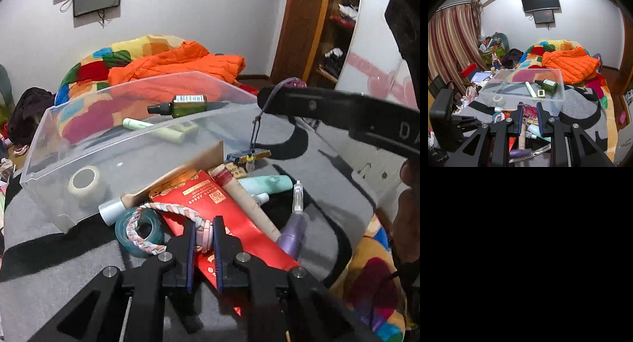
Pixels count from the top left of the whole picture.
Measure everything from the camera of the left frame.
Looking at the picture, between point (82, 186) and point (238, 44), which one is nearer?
point (82, 186)

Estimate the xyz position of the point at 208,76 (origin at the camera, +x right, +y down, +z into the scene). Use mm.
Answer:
(-2, -151, 261)

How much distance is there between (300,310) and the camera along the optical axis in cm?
4.3

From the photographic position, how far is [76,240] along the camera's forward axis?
0.13m

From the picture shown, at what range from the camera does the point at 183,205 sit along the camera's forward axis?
0.451 feet

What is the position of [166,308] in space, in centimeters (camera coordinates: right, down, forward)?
(-3.1, 10.0, 10.1)

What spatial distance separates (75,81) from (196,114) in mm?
756

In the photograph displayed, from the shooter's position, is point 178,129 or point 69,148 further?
point 69,148

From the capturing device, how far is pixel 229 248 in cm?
8.4

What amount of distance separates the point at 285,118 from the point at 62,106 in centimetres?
38.4

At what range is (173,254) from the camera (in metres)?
0.07

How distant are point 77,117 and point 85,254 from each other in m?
0.19

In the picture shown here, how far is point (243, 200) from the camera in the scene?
0.15 meters

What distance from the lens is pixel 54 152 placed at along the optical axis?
167 mm

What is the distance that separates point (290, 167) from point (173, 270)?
209mm

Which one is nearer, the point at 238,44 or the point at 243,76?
the point at 238,44

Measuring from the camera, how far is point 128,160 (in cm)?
13.9
